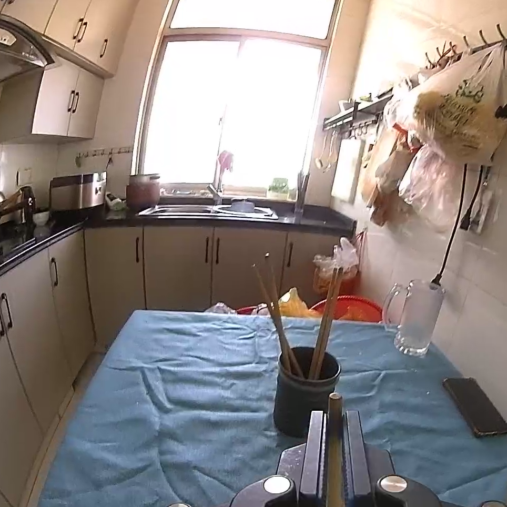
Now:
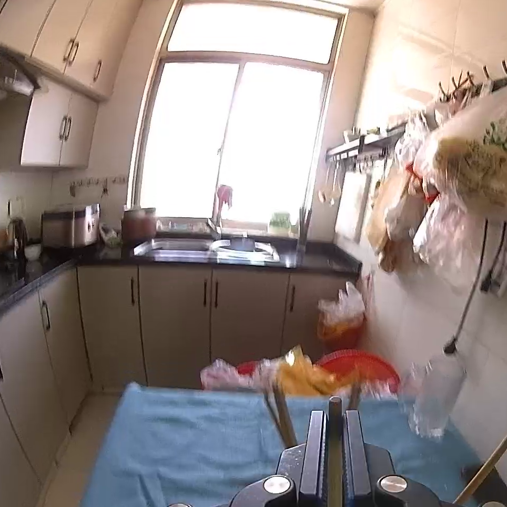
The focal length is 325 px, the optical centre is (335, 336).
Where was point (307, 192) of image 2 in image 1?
[305, 158]
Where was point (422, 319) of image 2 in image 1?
[410, 264]
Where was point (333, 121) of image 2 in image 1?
[330, 93]
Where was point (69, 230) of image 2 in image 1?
[77, 193]
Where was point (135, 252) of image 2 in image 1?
[140, 214]
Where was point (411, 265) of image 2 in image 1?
[400, 216]
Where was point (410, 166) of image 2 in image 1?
[396, 124]
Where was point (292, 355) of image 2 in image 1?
[287, 295]
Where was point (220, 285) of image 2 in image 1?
[221, 242]
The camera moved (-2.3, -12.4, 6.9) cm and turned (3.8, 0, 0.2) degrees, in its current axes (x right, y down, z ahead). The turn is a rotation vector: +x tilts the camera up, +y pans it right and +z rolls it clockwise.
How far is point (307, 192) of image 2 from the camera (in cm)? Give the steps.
Same point in image 1: (305, 158)
Lens distortion: too large to triangulate
Depth: about 185.3 cm
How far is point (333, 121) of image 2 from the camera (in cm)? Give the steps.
Same point in image 1: (330, 93)
Lens distortion: too large to triangulate
Depth: about 169.2 cm
